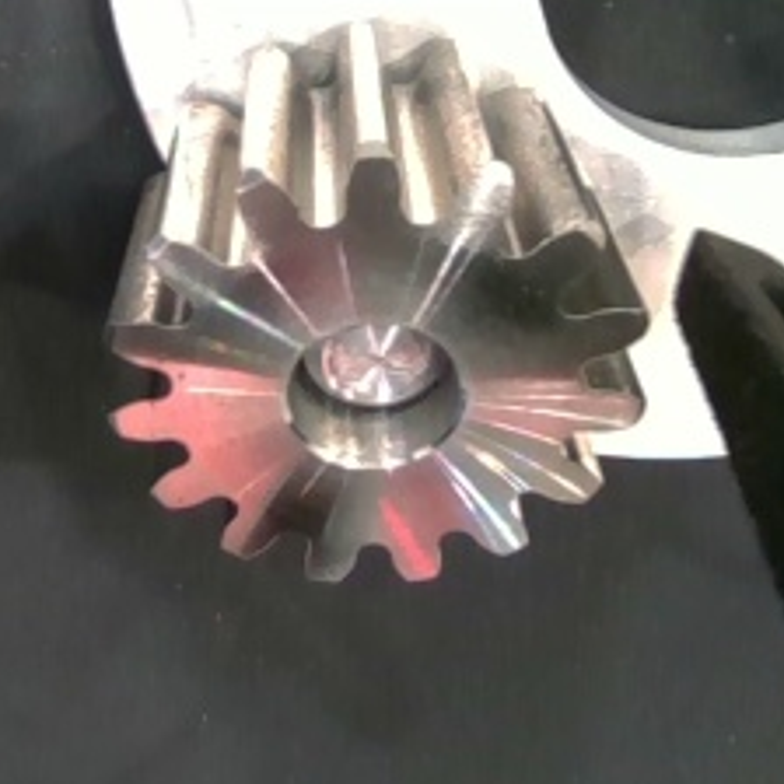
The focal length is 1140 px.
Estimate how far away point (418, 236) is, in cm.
9.6
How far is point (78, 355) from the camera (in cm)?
15.3
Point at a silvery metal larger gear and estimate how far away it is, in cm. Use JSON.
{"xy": [376, 295], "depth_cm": 9.9}
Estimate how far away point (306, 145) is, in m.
0.107
